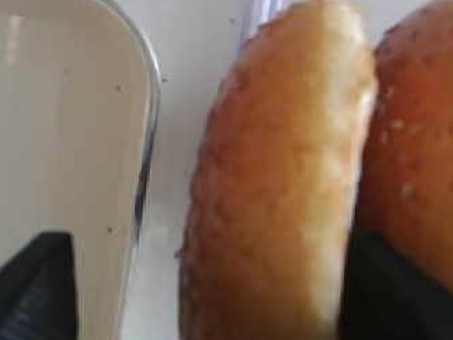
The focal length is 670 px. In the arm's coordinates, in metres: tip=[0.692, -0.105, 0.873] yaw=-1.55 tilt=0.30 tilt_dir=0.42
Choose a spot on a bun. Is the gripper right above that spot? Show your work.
Bun: pixel (276, 229)
Going straight down, the gripper lands at: (208, 276)
Gap right in the picture ≈ 0.012 m
Gap up in the picture ≈ 0.015 m
Picture right, in the arm's axes = (cos(yaw), sin(yaw)) = (cos(-1.55), sin(-1.55)) = (0.021, -1.000)
Picture up, in the arm's axes = (-sin(yaw), cos(yaw)) = (1.000, 0.021)
Move = gap right × picture right + gap up × picture up = 0.012 × (0.021, -1.000) + 0.015 × (1.000, 0.021) = (0.015, -0.012) m
Goal = tip + move = (0.692, -0.105) + (0.015, -0.012) = (0.707, -0.117) m
Length of the move = √(0.015² + (-0.012)²) = 0.019 m
Lined up (within 0.02 m)? 0.019 < 0.02, so yes
